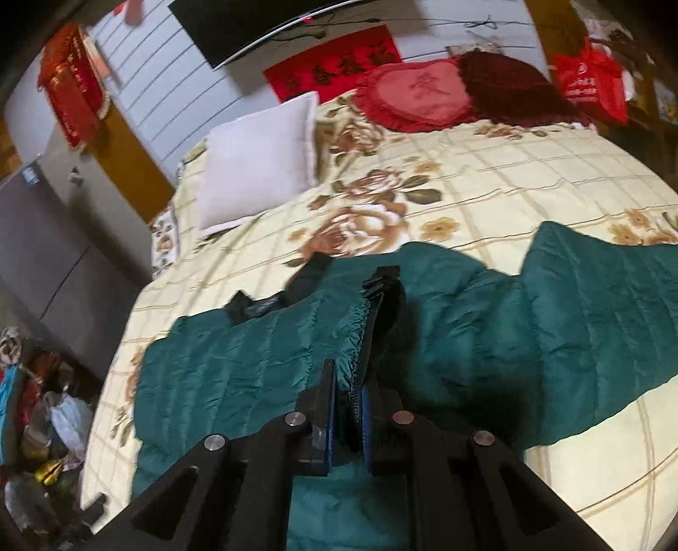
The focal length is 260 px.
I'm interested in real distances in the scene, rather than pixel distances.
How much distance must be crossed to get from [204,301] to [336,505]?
442 millimetres

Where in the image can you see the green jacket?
[263, 360]

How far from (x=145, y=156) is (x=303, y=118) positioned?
85.8 cm

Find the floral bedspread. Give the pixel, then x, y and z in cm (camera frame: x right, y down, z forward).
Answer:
[509,170], at (28.1, -21.9, 33.1)

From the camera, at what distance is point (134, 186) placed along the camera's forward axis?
0.929 meters

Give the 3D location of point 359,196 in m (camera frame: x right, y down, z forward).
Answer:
(0.033, -0.193, 0.460)

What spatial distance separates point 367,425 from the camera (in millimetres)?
77

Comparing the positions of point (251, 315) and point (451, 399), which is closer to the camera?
point (451, 399)

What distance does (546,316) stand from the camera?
12.9 centimetres

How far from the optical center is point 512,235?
25.4 centimetres

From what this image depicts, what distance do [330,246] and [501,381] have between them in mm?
311

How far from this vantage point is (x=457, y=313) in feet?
0.591

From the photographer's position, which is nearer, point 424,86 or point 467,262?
point 467,262

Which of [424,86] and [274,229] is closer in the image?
[274,229]

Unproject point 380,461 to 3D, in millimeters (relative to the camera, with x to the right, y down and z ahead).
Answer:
(11, 47, 65)

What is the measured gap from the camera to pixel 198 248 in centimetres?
70.9

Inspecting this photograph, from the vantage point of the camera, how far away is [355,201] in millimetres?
455

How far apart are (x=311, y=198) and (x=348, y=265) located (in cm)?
32.4

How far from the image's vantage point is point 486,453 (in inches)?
2.25
